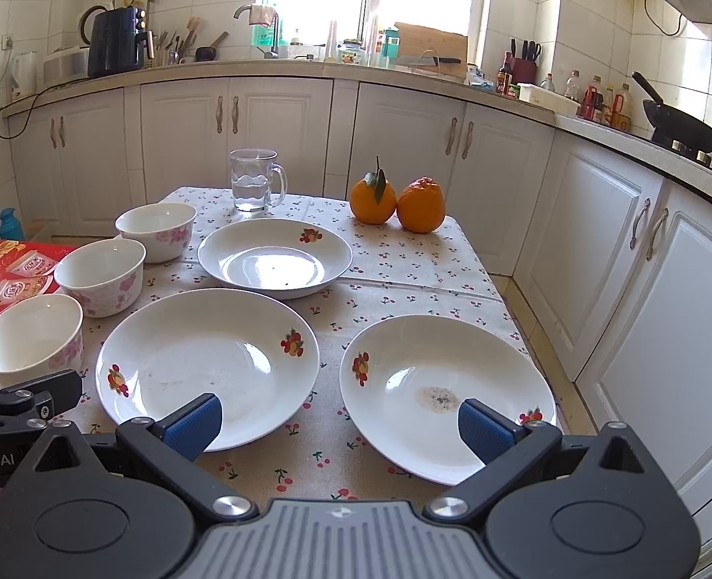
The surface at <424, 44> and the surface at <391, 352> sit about 1603mm from each other.
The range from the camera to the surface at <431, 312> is 415mm.
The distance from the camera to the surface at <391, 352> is 322mm.
